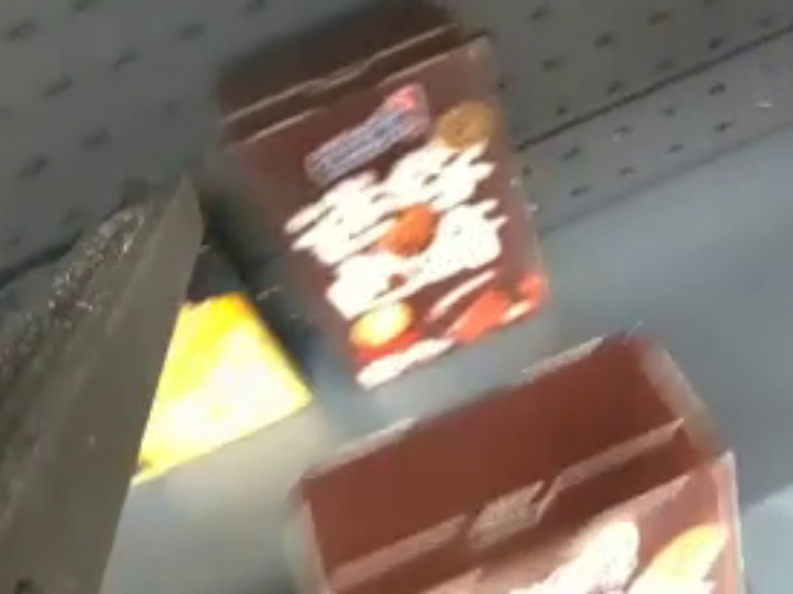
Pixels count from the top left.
the brown box located at x=361, y=113 depth - 12.5 inches
width across the brown box located at x=361, y=113 - 3.5 inches
